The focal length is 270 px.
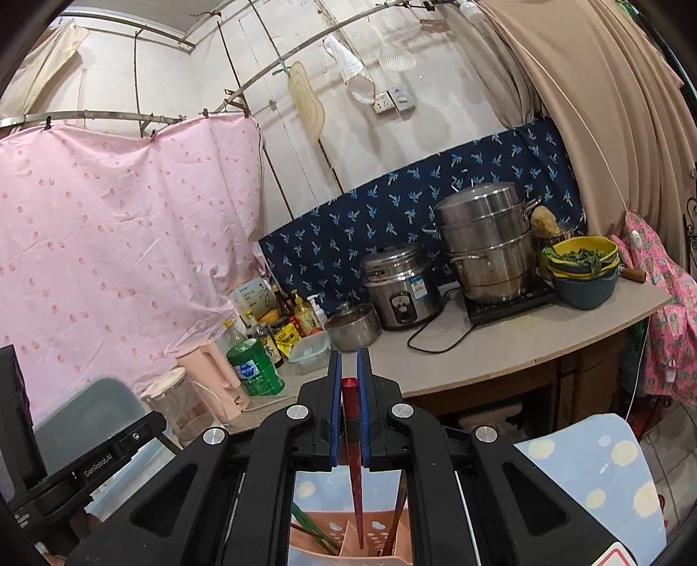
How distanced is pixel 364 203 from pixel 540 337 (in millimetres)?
810

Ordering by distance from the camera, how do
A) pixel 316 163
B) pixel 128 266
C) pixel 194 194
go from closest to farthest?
pixel 128 266, pixel 194 194, pixel 316 163

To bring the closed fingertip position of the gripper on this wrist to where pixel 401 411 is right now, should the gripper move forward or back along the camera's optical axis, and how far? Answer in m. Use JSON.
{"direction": "back", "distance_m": 0.054}

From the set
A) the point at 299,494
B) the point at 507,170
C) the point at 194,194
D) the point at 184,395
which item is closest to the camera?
the point at 299,494

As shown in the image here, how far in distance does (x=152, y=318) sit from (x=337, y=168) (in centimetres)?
97.2

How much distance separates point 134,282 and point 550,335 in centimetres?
115.1

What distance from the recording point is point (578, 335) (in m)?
0.460

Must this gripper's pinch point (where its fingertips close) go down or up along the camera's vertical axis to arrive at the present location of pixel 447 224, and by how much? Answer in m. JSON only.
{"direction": "up", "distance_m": 0.229}

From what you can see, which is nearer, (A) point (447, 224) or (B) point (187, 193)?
(A) point (447, 224)

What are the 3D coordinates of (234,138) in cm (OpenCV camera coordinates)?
(-54.8, -72.7, 103.9)

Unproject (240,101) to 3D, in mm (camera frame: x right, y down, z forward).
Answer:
(-577, -1006, 1072)

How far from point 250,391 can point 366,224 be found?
0.770 meters

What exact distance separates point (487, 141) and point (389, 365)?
0.896 m

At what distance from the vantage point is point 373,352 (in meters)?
0.853

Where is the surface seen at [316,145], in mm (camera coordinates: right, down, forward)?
(-161, -692, 1126)

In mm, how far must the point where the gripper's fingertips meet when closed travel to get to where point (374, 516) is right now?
242

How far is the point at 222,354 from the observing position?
663 mm

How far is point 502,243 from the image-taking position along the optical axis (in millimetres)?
625

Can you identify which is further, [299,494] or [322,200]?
[322,200]

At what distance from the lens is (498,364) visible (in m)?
0.534

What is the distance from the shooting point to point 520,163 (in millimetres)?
812

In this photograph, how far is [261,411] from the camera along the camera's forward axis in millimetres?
687

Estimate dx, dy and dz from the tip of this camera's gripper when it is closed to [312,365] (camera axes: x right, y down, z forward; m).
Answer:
(-0.124, 0.202, 0.736)

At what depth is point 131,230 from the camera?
0.644 m

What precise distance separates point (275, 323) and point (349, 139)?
86.9 cm

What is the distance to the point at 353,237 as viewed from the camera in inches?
44.25

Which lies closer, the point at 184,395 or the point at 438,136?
the point at 184,395
